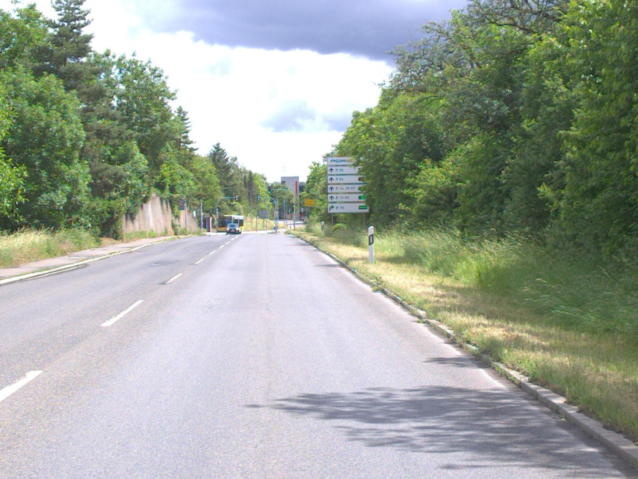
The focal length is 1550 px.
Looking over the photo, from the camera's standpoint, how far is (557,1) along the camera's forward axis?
43.8 m

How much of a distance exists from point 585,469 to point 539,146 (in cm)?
3089

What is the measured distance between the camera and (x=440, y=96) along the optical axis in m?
66.0

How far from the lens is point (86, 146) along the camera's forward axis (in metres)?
64.5

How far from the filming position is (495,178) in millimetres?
44573

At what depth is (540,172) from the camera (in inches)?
1416

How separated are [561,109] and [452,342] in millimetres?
18092

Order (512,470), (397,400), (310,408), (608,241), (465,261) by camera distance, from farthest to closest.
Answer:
(465,261) > (608,241) > (397,400) > (310,408) > (512,470)

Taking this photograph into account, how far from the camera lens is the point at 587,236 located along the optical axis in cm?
3098

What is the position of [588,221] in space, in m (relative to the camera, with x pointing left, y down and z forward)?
(-5.39, -0.36, 31.19)

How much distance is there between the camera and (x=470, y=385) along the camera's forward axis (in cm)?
1365

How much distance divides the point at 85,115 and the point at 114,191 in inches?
601

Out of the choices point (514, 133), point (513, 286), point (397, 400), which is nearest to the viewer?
point (397, 400)

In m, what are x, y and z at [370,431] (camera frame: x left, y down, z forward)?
(-0.36, 1.34, 10.89)

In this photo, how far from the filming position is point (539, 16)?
43043mm

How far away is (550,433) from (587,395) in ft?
3.35

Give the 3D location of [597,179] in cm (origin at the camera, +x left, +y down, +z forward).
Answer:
(-537, -114, 3004)

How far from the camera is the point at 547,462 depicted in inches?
379

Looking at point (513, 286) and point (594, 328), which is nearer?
point (594, 328)

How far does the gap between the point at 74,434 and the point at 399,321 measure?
1141 cm

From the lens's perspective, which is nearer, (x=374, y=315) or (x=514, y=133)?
(x=374, y=315)

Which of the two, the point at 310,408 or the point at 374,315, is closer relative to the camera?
the point at 310,408

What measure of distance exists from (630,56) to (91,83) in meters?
54.3
